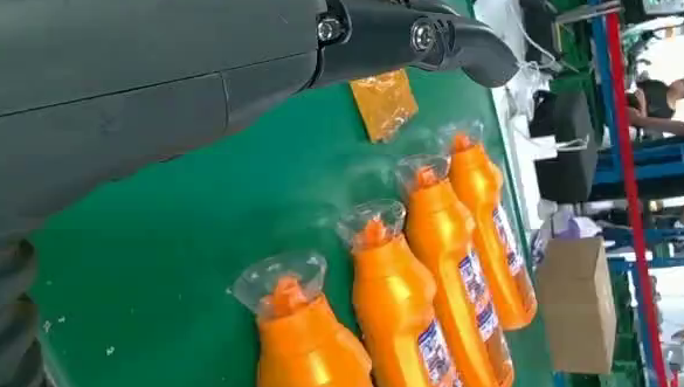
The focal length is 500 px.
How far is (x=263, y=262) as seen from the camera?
37.3 centimetres

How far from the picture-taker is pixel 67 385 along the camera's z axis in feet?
0.87

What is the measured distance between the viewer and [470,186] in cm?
61.6

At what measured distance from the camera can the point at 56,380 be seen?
0.26 metres

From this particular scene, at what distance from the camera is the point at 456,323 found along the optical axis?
0.53 meters

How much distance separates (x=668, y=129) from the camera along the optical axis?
2268 millimetres
